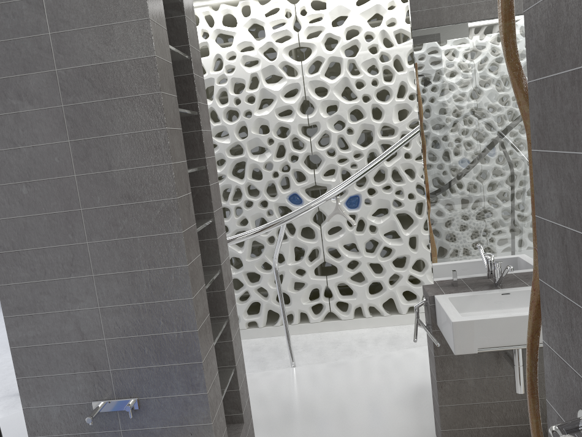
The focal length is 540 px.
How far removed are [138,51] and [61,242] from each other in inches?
31.7

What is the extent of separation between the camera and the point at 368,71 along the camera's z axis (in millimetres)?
5931

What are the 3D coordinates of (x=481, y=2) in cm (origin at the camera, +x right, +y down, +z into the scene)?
(90, -102, 258)

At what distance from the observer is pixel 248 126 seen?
4.97m

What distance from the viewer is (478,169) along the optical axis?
2.69 meters

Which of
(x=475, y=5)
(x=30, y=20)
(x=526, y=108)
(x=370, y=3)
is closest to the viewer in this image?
(x=526, y=108)

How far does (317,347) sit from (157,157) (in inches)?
126

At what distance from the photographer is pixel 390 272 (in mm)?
5081

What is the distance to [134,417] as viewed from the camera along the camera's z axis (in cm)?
223

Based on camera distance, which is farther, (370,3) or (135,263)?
(370,3)

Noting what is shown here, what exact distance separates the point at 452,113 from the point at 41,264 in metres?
1.98

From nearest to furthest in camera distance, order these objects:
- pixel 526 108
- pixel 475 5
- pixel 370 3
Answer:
pixel 526 108
pixel 475 5
pixel 370 3

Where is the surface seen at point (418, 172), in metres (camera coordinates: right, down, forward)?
(1.15, -0.42, 4.94)

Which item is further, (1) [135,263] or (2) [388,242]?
(2) [388,242]

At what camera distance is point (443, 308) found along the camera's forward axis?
2470mm

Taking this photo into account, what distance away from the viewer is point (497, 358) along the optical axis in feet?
8.85

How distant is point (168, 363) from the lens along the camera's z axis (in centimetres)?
219

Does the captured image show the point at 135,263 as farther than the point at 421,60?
No

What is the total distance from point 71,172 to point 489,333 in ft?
5.96

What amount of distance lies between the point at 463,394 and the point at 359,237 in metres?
2.43

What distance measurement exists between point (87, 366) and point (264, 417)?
1509 mm

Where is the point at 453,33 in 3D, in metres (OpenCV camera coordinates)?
(0.77, -0.88, 2.61)

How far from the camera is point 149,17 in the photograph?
1995mm
